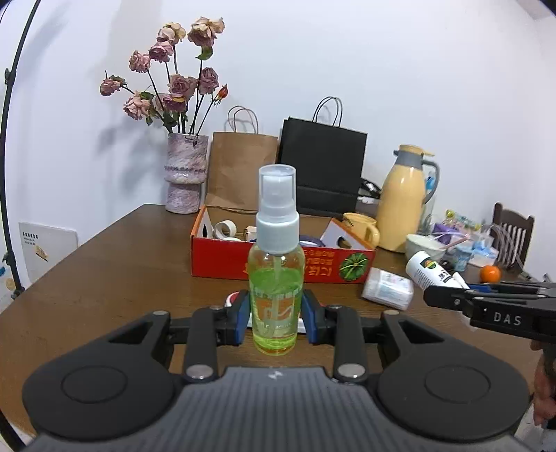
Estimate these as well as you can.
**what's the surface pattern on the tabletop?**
It has a brown wood-grain pattern.

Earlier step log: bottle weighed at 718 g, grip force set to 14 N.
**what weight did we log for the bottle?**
The bottle was logged at 718 g.

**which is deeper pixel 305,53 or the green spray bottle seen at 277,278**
Pixel 305,53

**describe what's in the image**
A gripper holds a bottle of greenish liquid above a wooden table with a red box, paper bags, a vase of flowers and a yellow jug, while another robot gripper reaches in from the right.

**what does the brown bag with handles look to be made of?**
Kraft paper

